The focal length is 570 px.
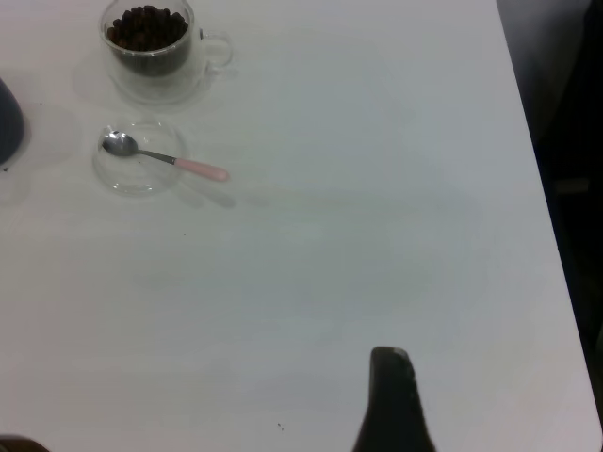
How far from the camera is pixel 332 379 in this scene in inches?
17.90

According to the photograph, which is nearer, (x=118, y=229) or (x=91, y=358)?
(x=91, y=358)

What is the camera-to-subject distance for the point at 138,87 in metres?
0.576

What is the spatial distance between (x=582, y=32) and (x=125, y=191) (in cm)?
71.6

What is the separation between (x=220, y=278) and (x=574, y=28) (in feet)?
2.323

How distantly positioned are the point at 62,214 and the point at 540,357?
0.423 metres

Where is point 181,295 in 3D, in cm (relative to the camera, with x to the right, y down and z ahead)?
(-9.7, 5.4, 48.1)

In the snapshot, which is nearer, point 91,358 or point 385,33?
point 91,358

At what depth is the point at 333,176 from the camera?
1.781ft

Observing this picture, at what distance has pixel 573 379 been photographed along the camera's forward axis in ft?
1.516

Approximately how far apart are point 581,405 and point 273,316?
0.827ft

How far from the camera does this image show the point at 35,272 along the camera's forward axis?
485mm

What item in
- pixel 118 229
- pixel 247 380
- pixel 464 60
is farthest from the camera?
pixel 464 60

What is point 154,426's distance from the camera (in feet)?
1.421

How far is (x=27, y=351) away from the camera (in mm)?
454

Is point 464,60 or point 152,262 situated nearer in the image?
point 152,262

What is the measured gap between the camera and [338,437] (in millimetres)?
435

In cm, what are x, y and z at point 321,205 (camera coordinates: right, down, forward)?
(2.3, -2.4, 52.8)

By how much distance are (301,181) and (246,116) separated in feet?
0.304

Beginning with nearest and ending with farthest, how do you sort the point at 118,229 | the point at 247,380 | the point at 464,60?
1. the point at 247,380
2. the point at 118,229
3. the point at 464,60

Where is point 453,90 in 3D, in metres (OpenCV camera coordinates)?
(0.163, -0.146, 0.598)

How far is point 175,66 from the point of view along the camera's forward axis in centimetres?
56.2

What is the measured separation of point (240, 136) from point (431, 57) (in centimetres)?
22.7
